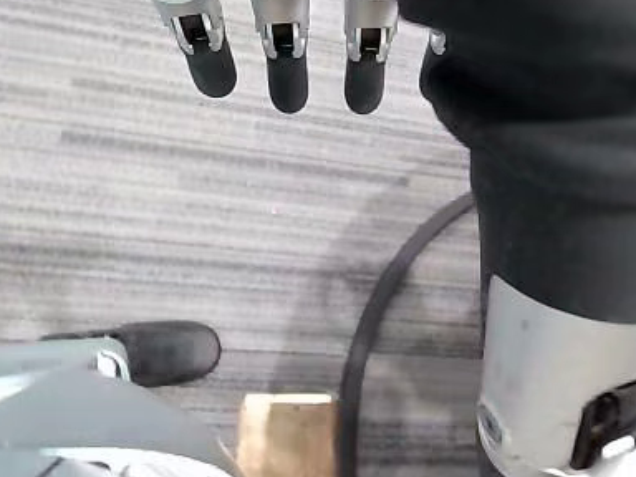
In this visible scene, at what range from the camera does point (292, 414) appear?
1.858 ft

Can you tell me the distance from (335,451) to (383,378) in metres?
0.096

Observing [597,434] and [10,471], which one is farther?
[10,471]

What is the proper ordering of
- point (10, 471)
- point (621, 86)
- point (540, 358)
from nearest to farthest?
point (621, 86), point (540, 358), point (10, 471)

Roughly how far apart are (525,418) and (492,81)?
5.7cm

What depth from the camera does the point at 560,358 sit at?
0.245ft

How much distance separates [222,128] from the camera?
61.8 cm

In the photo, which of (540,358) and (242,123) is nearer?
(540,358)

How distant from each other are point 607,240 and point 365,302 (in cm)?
54.5

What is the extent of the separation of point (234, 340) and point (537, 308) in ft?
1.720

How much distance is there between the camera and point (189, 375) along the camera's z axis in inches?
21.60

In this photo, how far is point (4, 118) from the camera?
58.2 centimetres

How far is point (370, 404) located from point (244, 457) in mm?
150

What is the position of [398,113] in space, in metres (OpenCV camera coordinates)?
(0.107, -0.166, 0.657)

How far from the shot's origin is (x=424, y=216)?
632mm

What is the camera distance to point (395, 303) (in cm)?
60.8

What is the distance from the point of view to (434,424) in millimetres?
590

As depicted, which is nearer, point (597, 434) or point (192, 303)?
point (597, 434)

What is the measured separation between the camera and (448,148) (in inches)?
25.82

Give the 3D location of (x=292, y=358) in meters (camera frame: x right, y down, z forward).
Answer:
(-0.028, 0.137, 0.577)

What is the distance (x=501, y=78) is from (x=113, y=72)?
0.641 meters

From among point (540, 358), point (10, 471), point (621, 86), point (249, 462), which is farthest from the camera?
point (249, 462)

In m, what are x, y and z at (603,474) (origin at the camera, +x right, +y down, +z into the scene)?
(0.051, 0.042, 0.088)
